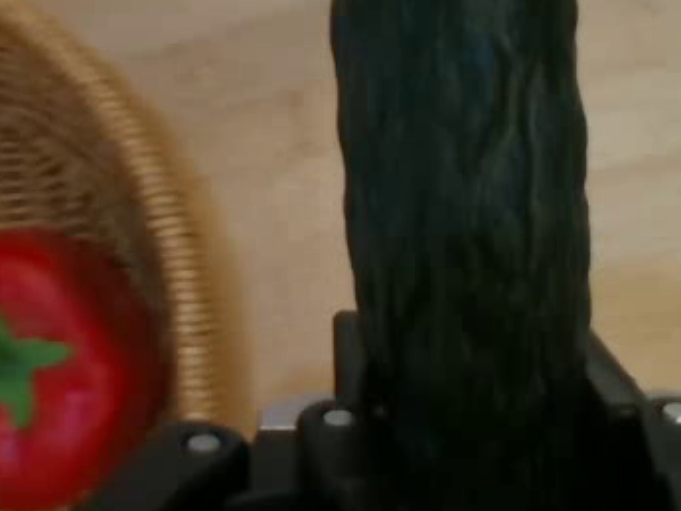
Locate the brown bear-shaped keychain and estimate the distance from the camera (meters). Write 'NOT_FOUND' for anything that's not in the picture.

NOT_FOUND

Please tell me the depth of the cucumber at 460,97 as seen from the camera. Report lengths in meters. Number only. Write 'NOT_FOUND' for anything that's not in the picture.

0.136

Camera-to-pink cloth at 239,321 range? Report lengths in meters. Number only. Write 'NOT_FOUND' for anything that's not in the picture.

NOT_FOUND

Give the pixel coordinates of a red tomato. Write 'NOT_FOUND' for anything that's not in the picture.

24,367

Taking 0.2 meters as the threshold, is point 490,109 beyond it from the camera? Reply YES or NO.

NO

